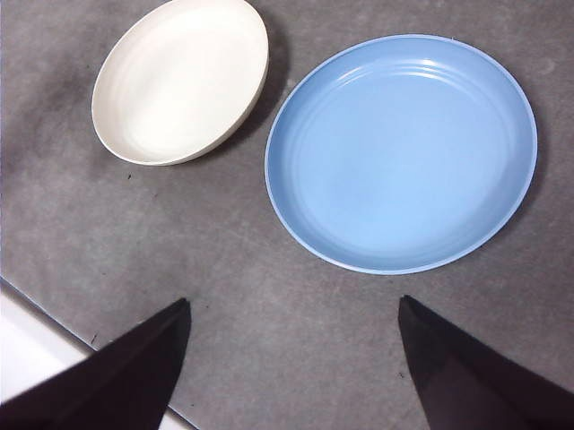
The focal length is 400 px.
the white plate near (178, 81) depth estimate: 43.0 cm
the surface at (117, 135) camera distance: 41.2 cm
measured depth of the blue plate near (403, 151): 32.5 cm
